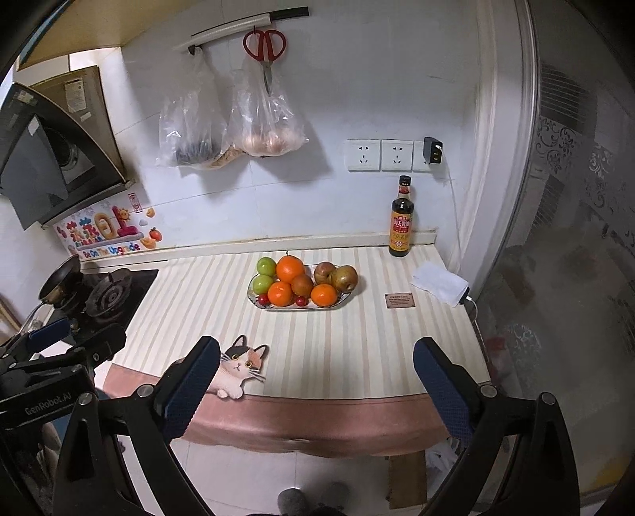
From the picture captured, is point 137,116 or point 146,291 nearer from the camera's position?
point 137,116

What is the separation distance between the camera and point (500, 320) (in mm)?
575

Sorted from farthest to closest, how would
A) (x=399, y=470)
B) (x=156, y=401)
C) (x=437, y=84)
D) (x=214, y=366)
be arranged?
1. (x=399, y=470)
2. (x=437, y=84)
3. (x=214, y=366)
4. (x=156, y=401)

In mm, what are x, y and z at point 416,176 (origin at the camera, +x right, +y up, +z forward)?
(273, 266, 628)

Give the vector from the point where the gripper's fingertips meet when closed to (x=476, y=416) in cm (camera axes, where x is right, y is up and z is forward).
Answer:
(5.1, -1.2, -6.9)

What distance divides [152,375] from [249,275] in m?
0.411

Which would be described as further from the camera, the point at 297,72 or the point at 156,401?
the point at 297,72

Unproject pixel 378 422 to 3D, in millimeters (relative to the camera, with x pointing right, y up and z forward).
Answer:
(110, -284, 396)

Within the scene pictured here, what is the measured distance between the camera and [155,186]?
2.115ft

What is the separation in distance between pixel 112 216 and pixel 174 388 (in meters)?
1.032

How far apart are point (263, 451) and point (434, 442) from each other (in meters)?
0.398

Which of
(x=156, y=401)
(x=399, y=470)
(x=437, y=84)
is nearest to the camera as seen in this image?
(x=156, y=401)

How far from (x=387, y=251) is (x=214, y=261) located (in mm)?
575

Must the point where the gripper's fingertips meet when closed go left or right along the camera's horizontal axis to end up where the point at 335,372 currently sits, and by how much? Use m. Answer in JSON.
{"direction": "right", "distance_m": 0.032}

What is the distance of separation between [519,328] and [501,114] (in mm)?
526

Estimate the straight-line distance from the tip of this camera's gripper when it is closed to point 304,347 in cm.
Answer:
43.3

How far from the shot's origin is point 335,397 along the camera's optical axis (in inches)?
17.52

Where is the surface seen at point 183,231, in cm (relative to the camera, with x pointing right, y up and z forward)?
(-47.9, 13.9, 77.3)

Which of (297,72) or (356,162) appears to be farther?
(356,162)

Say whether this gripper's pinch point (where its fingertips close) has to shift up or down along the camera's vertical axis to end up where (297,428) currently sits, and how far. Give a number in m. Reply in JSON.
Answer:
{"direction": "down", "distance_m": 0.260}

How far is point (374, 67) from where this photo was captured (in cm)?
42.9

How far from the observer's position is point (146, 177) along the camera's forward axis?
620mm

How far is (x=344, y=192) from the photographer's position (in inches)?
26.65

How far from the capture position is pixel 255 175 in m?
0.642

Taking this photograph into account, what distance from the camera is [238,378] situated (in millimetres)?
488

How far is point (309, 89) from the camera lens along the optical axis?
0.477 m

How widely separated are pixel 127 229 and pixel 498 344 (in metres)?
1.360
